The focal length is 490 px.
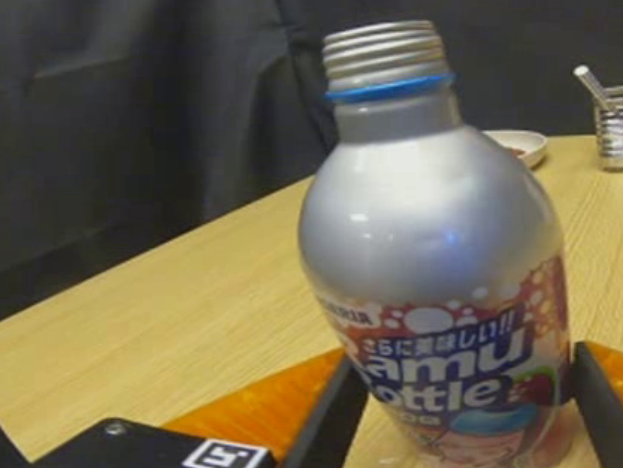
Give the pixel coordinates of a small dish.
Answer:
(519, 144)

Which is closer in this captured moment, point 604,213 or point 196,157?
point 604,213

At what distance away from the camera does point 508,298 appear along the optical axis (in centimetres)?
10.5

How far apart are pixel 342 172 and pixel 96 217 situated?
1064mm

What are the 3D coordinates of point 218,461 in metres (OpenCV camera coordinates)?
(-0.022, 0.053, 0.090)

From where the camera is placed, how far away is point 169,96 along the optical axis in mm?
1124

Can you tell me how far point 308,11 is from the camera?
47.32 inches

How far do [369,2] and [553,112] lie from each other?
21.68 inches

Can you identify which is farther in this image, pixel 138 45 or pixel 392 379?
pixel 138 45

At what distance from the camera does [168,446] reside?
95mm

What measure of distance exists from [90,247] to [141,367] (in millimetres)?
788

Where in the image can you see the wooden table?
(202, 328)

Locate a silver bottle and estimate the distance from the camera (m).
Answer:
(435, 253), 0.100 m

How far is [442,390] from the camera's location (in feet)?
0.394

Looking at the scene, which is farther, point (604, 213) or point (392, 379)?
point (604, 213)

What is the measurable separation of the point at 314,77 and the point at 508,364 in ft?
4.055

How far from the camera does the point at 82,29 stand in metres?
0.955

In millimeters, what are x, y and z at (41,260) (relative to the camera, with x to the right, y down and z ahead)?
(-607, 83, 961)

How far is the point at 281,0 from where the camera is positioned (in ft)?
4.059

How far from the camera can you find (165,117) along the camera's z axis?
3.700 ft
